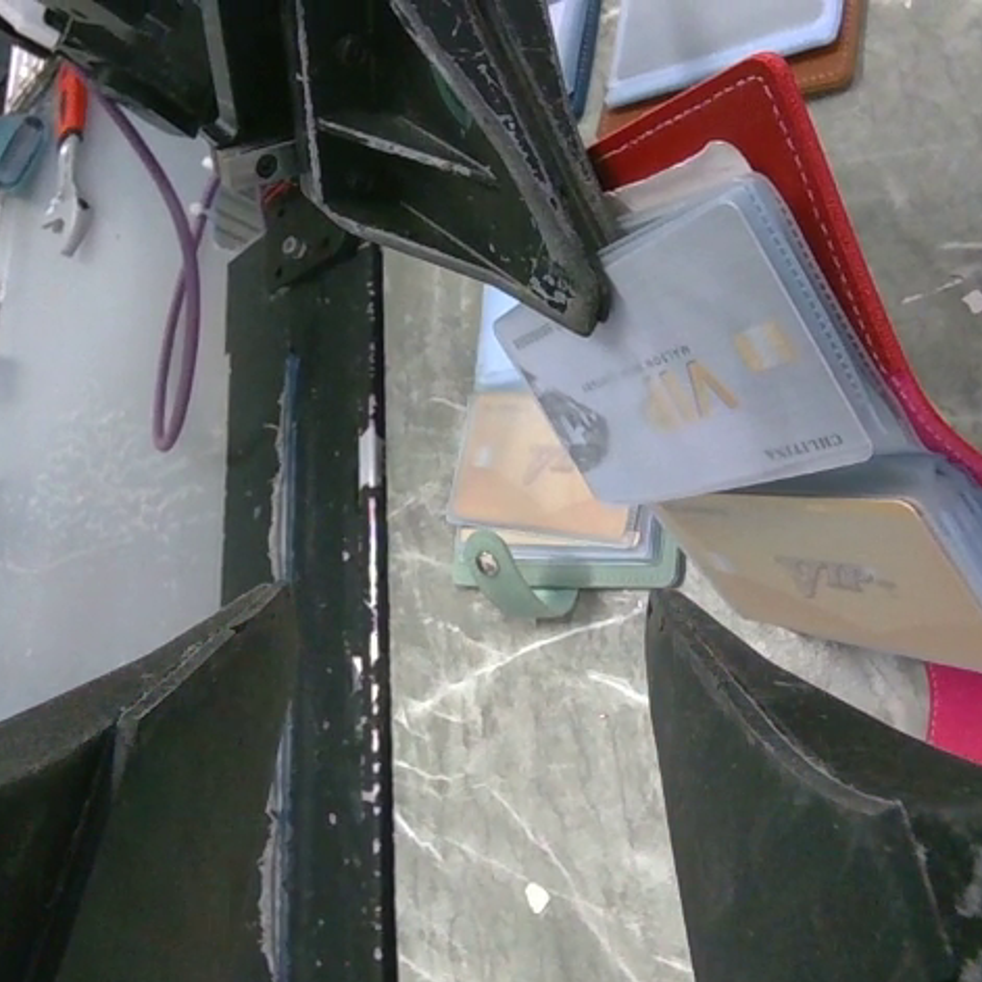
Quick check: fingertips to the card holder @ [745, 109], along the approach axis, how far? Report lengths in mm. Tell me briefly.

Around 65 mm forward.

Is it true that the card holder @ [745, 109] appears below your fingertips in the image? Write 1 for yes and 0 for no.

0.

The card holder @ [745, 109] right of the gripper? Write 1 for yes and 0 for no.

1

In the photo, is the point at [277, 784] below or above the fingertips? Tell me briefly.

The point at [277, 784] appears below the fingertips in the photo.

